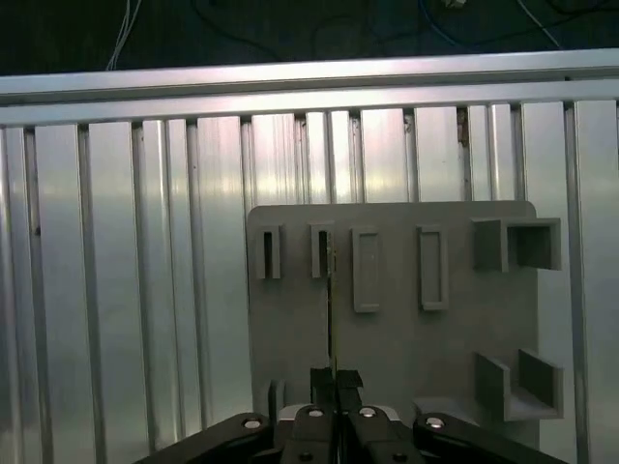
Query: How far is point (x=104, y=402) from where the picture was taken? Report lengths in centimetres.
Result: It's about 27.9 cm away.
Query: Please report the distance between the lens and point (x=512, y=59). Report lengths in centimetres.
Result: Roughly 27.7 cm.
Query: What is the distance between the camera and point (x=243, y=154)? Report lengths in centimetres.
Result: The depth is 28.5 cm.
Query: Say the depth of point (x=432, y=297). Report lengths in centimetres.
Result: Around 26.4 cm.
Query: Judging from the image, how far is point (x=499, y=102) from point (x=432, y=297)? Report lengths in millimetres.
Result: Estimated: 151 mm.
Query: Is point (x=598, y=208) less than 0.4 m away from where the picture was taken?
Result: yes
